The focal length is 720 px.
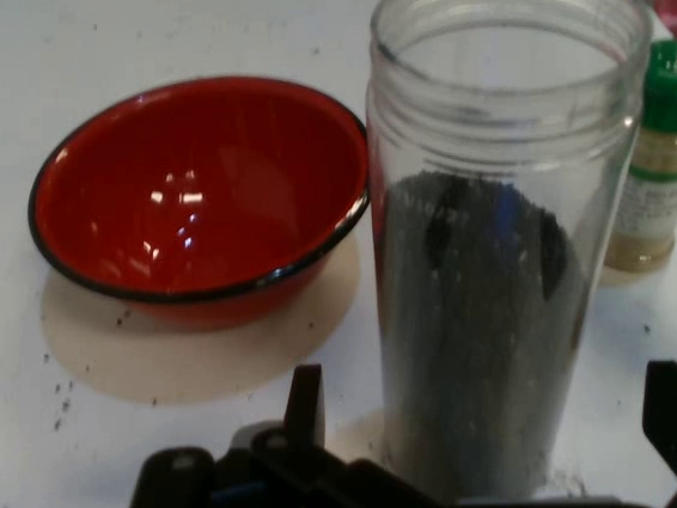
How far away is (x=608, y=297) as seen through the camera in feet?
1.092

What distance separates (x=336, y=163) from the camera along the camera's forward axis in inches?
13.65

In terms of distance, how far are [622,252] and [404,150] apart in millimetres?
210

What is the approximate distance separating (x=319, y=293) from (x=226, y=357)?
0.055 meters

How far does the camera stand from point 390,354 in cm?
22.5

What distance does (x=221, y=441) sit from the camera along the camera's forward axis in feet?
0.980

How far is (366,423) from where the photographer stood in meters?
0.298

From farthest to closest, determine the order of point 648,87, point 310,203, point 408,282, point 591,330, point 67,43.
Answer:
point 67,43, point 310,203, point 591,330, point 648,87, point 408,282

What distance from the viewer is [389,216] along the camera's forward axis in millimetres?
182

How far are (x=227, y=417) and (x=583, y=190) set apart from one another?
196 mm

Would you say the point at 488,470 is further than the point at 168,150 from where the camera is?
No

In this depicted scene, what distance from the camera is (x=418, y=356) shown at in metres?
0.209

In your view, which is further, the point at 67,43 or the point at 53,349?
the point at 67,43

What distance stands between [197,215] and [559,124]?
264 millimetres

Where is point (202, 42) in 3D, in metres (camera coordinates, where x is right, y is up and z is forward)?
(-0.098, 0.153, 0.528)

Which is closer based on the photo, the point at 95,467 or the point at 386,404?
the point at 386,404

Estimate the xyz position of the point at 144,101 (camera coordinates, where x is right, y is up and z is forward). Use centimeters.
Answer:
(-9.8, 7.7, 36.9)

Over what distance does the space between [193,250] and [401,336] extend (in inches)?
7.51

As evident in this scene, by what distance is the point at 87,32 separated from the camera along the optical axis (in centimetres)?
55.1

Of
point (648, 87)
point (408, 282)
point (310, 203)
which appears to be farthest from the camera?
point (310, 203)

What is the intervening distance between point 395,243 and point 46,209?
195mm

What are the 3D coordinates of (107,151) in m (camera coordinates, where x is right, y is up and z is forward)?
(-0.114, 0.051, 0.361)

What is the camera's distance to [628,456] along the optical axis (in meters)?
0.278
